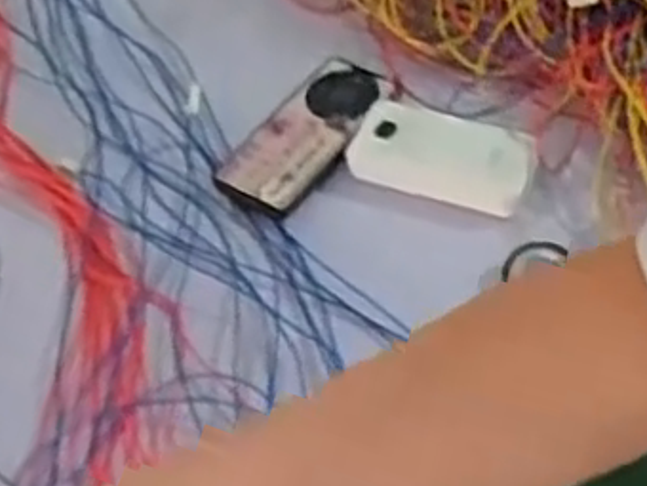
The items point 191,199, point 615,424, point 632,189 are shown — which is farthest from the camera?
point 191,199

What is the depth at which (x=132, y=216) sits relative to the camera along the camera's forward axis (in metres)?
0.877

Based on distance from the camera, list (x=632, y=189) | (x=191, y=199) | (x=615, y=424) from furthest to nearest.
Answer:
(x=191, y=199), (x=632, y=189), (x=615, y=424)

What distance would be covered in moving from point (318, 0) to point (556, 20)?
0.731 ft

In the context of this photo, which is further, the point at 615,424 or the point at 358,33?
the point at 358,33

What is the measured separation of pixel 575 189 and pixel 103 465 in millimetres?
394

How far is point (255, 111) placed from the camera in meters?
0.964

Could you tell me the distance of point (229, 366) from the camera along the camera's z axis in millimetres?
790

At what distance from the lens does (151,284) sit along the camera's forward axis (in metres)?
0.833

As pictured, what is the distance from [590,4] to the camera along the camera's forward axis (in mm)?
850

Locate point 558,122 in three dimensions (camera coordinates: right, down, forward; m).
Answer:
(0.184, -0.095, 0.850)

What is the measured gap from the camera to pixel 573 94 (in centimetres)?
85.0

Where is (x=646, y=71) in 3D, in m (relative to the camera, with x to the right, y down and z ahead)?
(0.236, -0.126, 0.785)

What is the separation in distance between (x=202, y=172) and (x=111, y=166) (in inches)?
2.96

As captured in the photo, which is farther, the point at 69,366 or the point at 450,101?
the point at 450,101

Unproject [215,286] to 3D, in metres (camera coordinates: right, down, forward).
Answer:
(-0.077, 0.032, 0.817)

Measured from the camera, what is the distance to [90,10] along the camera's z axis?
1017 millimetres

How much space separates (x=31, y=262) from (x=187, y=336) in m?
0.149

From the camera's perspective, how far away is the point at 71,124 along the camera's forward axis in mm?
944

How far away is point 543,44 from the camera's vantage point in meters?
0.862

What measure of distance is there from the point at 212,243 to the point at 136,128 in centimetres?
13.9

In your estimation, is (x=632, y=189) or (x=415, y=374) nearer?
(x=415, y=374)
